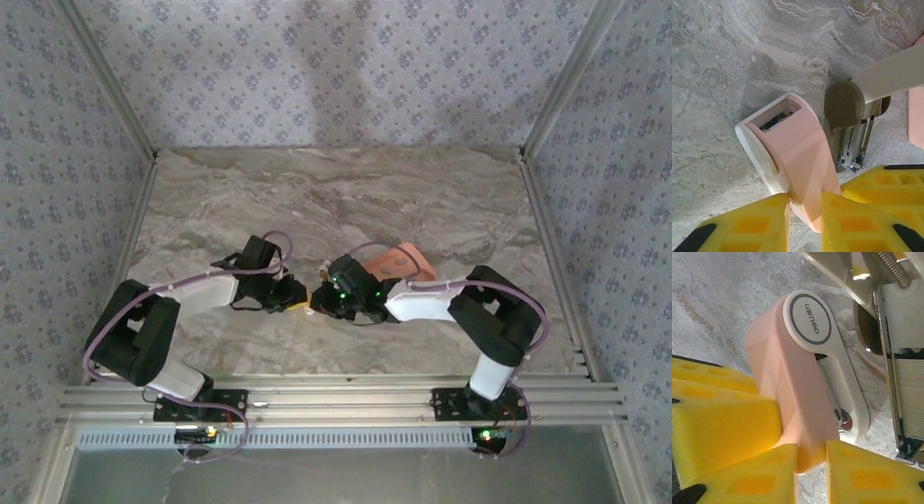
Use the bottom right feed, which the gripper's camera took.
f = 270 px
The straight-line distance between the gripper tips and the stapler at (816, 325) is 4.7 centimetres.
